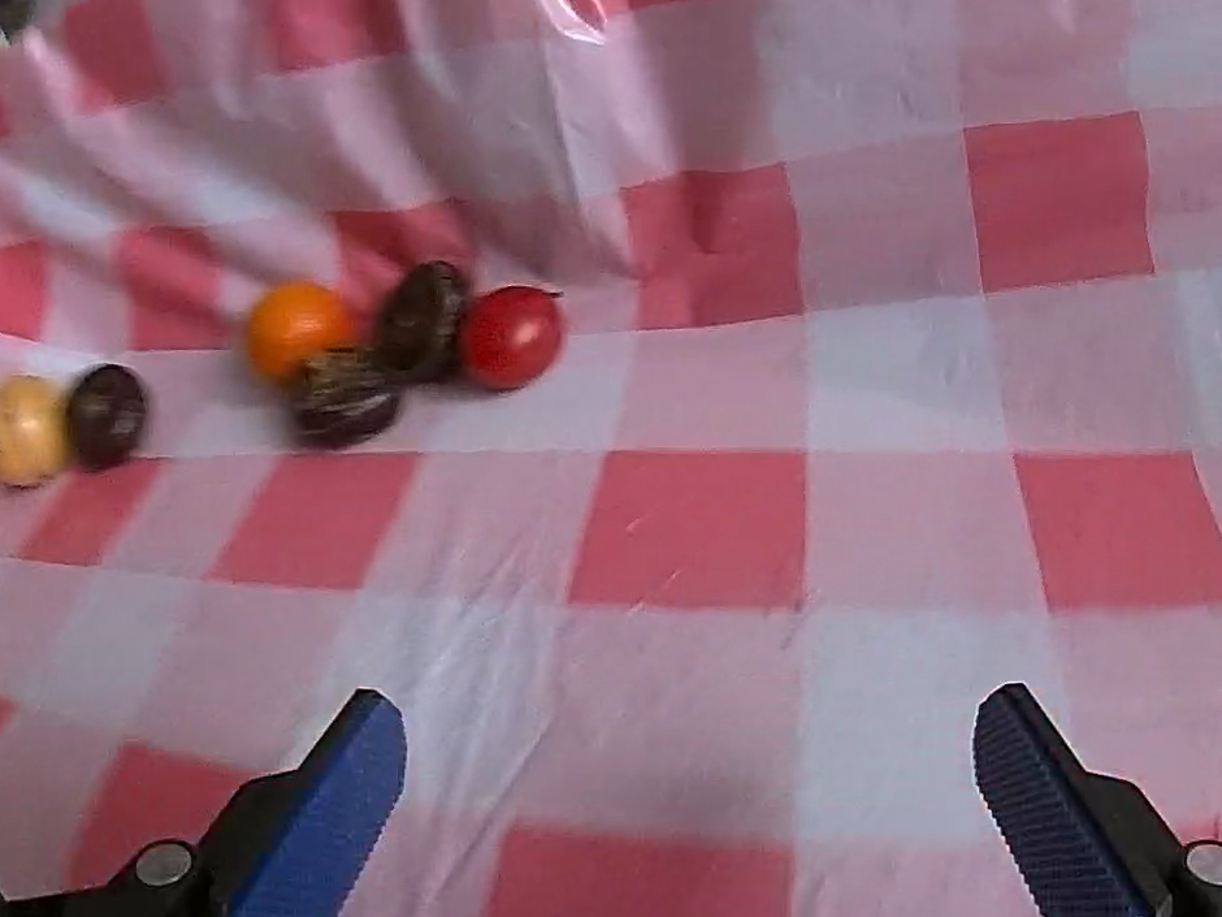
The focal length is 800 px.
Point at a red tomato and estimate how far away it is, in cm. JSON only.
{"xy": [510, 337], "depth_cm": 23.9}
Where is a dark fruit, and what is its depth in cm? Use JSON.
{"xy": [424, 314], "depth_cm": 25.0}
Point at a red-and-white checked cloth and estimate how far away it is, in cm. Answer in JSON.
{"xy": [1088, 267], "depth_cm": 22.0}
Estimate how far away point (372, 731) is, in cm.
10.2
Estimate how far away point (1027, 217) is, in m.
0.22
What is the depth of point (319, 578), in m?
0.20
